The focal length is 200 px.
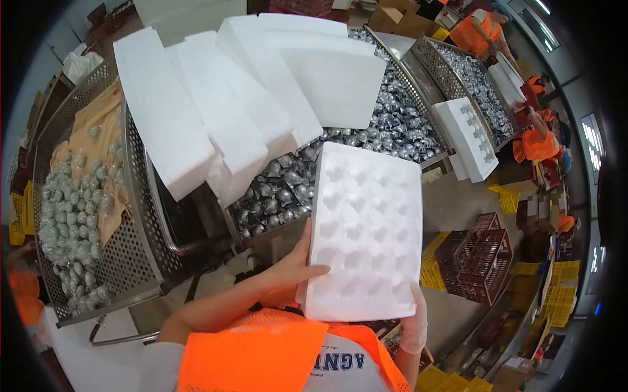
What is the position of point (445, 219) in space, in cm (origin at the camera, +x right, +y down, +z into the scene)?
(139.1, 17.1, 169.4)

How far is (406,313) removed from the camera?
35.7cm

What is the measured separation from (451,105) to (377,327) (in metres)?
1.014

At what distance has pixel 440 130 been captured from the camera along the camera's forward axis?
0.707 metres

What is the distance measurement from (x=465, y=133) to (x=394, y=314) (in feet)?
2.537

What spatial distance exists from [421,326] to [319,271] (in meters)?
0.289

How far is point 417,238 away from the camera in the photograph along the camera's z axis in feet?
1.357

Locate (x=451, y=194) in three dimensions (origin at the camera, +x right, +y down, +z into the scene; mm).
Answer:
(1541, -86, 1760)

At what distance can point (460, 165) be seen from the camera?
2.298 feet

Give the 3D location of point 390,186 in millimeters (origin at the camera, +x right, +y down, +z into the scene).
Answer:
(201, -39, 461)

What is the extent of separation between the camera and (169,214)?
0.497 meters

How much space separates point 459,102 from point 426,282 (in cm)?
140.1

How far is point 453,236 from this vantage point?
1.280 meters

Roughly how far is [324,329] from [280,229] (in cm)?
35.2

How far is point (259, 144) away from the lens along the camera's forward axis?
0.307m

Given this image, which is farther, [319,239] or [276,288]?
[319,239]

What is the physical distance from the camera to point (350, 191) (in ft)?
1.371

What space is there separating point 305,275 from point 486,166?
2.982ft

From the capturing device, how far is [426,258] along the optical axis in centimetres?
137.7
